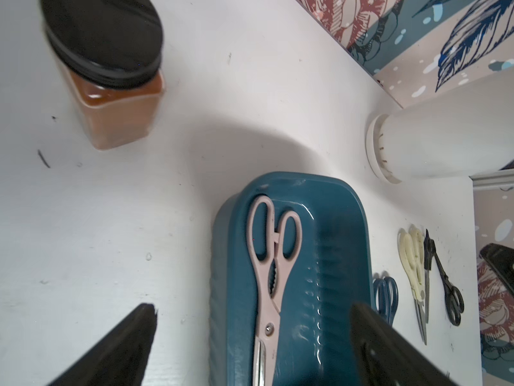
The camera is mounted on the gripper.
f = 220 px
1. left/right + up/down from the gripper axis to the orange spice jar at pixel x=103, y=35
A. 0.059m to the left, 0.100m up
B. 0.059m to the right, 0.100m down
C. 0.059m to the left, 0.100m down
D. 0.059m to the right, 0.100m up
A.
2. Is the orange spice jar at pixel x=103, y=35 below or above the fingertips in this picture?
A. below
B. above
B.
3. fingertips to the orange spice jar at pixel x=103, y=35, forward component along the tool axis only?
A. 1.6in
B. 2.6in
A.
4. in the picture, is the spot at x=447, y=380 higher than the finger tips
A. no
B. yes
A.
